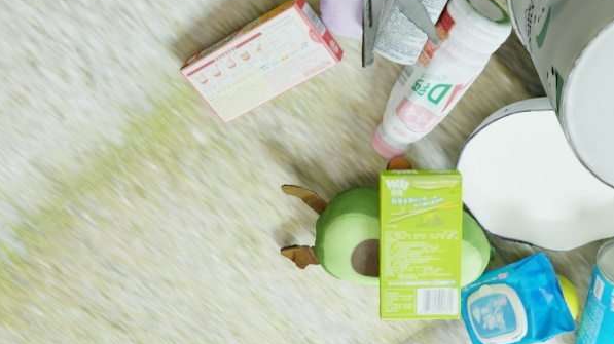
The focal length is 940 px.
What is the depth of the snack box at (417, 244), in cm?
97.9
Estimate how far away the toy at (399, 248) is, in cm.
103.8
